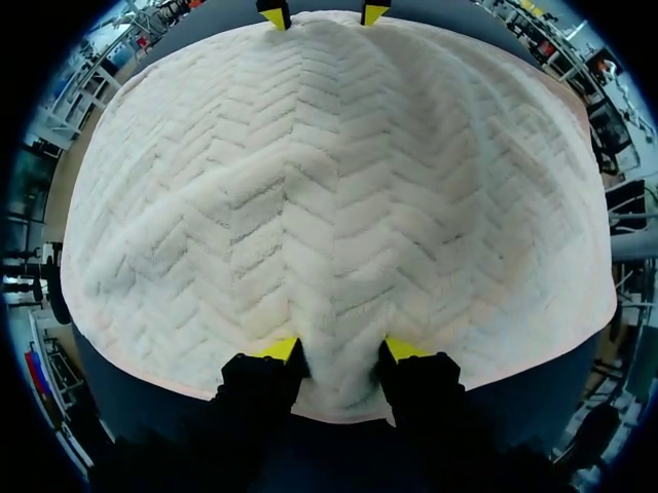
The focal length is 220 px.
Checking: how far is the point at (495, 376) from my camera right now in inches? Number only. 3.7
Checking: how far is the point at (319, 358) from my camera right now in inches? Number only. 3.7
Checking: how far is the point at (285, 209) from my camera right now in inches? Number only. 3.8
